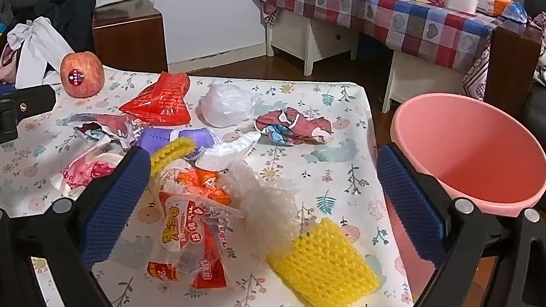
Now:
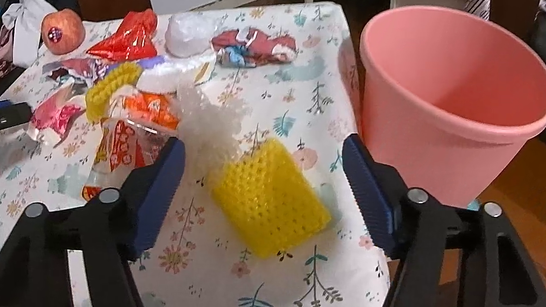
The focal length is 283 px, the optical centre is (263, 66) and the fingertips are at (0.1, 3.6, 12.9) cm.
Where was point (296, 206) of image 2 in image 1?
[349, 274]
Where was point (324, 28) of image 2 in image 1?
[351, 110]
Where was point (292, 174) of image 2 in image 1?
[344, 248]
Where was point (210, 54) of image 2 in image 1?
[254, 132]
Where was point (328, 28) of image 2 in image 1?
[356, 110]
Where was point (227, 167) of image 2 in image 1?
[287, 243]
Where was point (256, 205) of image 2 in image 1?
[315, 275]
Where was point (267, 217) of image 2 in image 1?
[325, 284]
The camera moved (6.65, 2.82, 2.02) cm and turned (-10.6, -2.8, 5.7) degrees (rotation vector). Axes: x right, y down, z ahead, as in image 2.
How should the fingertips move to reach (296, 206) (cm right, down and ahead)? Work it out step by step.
In image 1: (349, 274)
Lens distortion: too large to triangulate
Depth by eye: about 15.7 cm
Right of the camera: about 2.0 cm
Down from the camera: about 8.6 cm
Offset = (right, down, depth) - fingertips = (2.0, 8.6, 15.7) - (0.1, 3.6, 12.9) = (1.9, 5.0, 2.8) cm
Between the fingers? no
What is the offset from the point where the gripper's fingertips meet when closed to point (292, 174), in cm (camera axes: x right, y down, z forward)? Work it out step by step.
In image 1: (344, 248)
Lens distortion: too large to triangulate
Depth by eye: about 17.8 cm
Right of the camera: about 1.9 cm
Down from the camera: about 7.2 cm
Offset = (right, down, depth) - fingertips = (1.9, 7.2, 17.8) - (0.1, 3.6, 12.9) = (1.8, 3.6, 4.9) cm
Between the fingers? no
